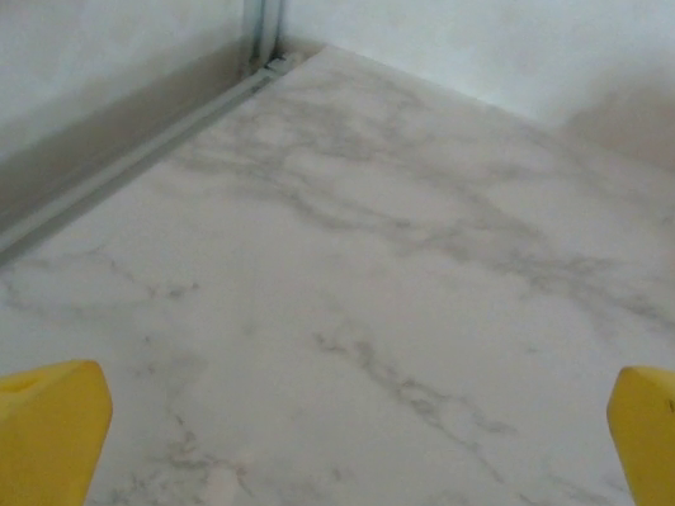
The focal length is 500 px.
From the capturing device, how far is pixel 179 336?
0.22m

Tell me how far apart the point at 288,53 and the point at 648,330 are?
1.327ft

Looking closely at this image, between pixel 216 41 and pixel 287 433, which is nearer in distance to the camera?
pixel 287 433

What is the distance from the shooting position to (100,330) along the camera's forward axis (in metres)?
0.22

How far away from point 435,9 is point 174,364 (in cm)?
37.8

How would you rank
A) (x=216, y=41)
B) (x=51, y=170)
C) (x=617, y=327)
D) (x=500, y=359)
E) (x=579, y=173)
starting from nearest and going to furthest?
(x=500, y=359), (x=617, y=327), (x=51, y=170), (x=579, y=173), (x=216, y=41)

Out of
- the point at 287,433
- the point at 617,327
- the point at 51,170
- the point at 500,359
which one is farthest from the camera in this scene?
the point at 51,170

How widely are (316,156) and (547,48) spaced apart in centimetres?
23.4

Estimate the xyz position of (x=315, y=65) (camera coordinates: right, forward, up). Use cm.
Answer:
(-2.0, 45.3, 17.3)

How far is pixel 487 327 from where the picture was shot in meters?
0.26

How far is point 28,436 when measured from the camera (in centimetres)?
7.7

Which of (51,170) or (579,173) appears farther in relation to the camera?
(579,173)

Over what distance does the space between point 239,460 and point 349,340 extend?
75 mm

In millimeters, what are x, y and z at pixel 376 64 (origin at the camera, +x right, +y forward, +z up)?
(38, 480, 186)

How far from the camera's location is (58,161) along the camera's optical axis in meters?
0.33

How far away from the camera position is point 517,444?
21.5cm

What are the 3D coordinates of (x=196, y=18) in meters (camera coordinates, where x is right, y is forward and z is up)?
(-0.117, 0.405, 0.194)

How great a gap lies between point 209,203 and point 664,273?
297 millimetres

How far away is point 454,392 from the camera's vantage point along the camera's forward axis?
22.8cm

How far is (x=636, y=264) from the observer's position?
0.32 meters

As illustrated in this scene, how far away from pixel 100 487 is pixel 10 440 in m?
0.12

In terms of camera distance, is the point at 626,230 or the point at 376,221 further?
the point at 626,230

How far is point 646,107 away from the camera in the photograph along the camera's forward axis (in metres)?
0.41
